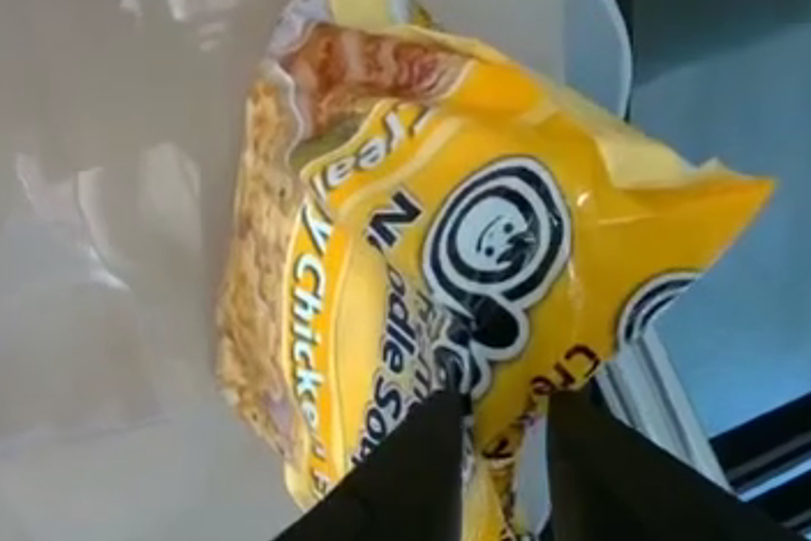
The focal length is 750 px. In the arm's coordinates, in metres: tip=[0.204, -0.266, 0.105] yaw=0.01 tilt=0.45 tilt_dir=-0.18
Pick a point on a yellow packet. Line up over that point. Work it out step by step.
Yellow packet: pixel (474, 230)
Going straight down, the gripper lands at: (498, 410)
Error right in the image ≈ 0.002 m
Error up in the image ≈ 0.024 m
Image right, in the arm's axes = (cos(yaw), sin(yaw)) = (cos(0.01), sin(0.01)) = (1.000, 0.010)
Image up, in the arm's axes = (-sin(yaw), cos(yaw)) = (-0.010, 1.000)
Move = error right · image right + error up · image up = 0.002 · (1.000, 0.010) + 0.024 · (-0.010, 1.000) = (0.002, 0.024) m
Target = tip + move = (0.204, -0.266) + (0.002, 0.024) = (0.206, -0.242) m
Length of the move = √(0.002² + 0.024²) = 0.024 m
Already lined up (within 0.02 m)? 0.024 ≥ 0.02, so no
